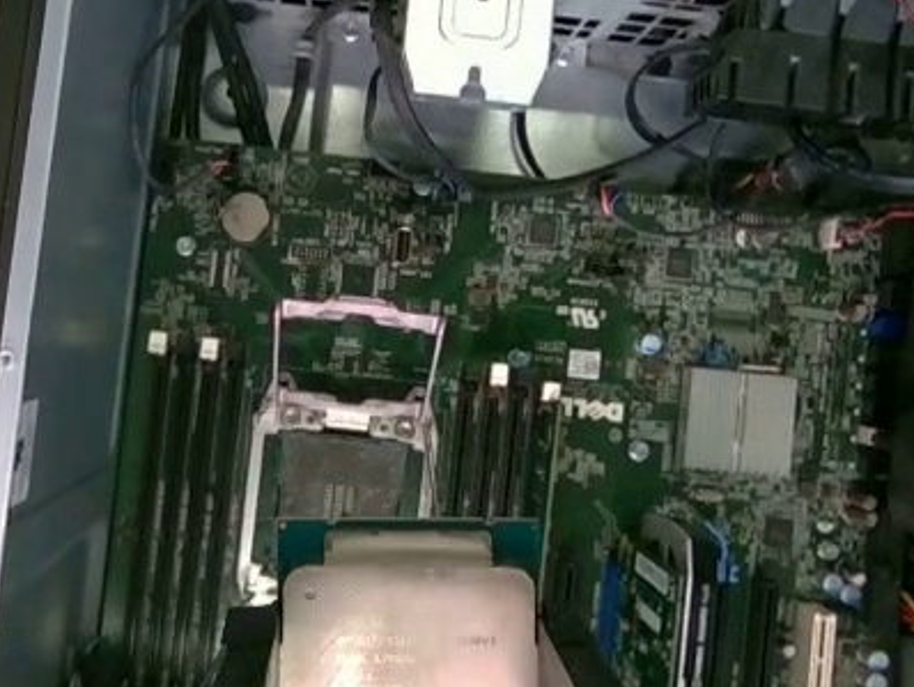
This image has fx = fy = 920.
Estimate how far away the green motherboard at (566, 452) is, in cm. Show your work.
Real span ≈ 30.4 cm
Edge pixels: (124, 414), (858, 478)
Span in the image = √((858 − 124)² + (478 − 414)²) = 737 px
Distance = focal length × real span / span in the image = 920 × 30.4 / 737 = 37.9 cm
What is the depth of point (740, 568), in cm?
36.3
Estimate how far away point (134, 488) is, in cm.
37.0
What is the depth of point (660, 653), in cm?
31.3
